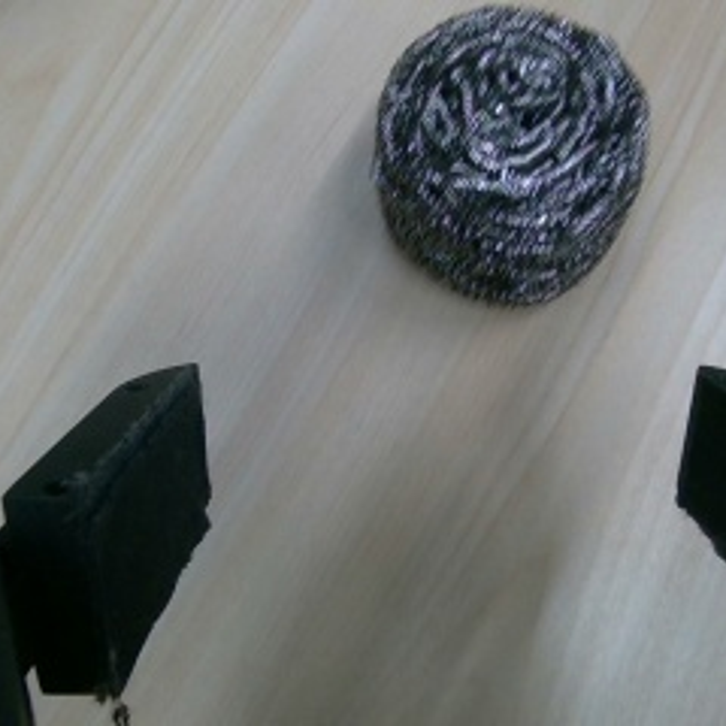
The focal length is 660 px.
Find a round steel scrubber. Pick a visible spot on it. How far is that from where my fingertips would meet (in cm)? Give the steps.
Where the fingertips would meet: at (443, 407), depth: about 11.4 cm
Round steel scrubber: at (512, 113), depth: about 12.8 cm
Ahead = object depth - fingertip depth = 12.8 - 11.4 = 1.4 cm
Right of the fingertips: about 1.5 cm
Down from the fingertips: about -5.6 cm
Total distance = sqrt(ahead^2 + right^2 + down^2) = sqrt(1.4^2 + 1.5^2 + (-5.6)^2) = 6.0 cm
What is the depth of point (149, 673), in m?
0.147
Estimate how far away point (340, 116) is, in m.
0.172
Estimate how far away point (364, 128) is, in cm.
17.2
